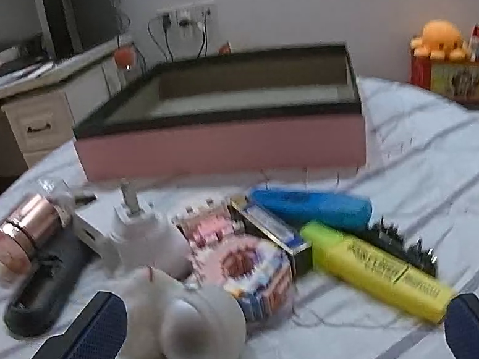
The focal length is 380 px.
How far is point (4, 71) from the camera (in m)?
1.327
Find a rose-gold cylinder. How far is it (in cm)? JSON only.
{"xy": [31, 223], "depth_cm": 25.2}
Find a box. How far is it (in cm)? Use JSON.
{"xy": [285, 106], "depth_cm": 30.9}
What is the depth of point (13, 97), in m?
1.024
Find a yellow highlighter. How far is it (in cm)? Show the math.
Pixel: (340, 254)
Edges: (363, 290), (383, 251)
Size in pixels = √((383 - 363)² + (290 - 251)²) = 44 px
True size ≈ 2.5 cm
Distance = focal length · true size / size in pixels = 380 · 2.5 / 44 = 21.6 cm
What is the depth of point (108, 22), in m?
1.269
